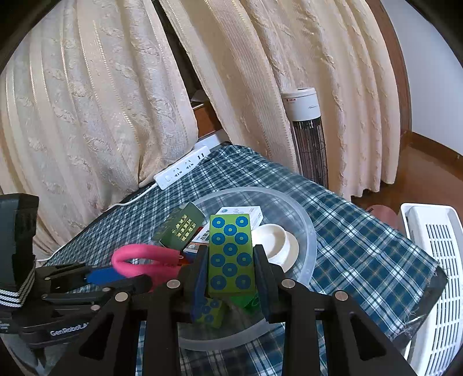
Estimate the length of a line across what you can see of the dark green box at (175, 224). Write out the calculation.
Real size ≈ 4.0 cm
Opposite edges: (167, 217), (192, 238)
Size in pixels = √((192 − 167)² + (238 − 217)²) = 33 px
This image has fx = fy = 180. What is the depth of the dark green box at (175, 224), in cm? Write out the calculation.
Depth = focal length × real size ÷ size in pixels = 180 × 4.0 ÷ 33 = 21.8 cm
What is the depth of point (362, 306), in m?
0.105
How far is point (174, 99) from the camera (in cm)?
38.8
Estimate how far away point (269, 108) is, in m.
0.452
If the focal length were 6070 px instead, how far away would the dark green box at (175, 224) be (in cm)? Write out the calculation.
Depth = focal length × real size ÷ size in pixels = 6070 × 4.0 ÷ 33 = 735.8 cm
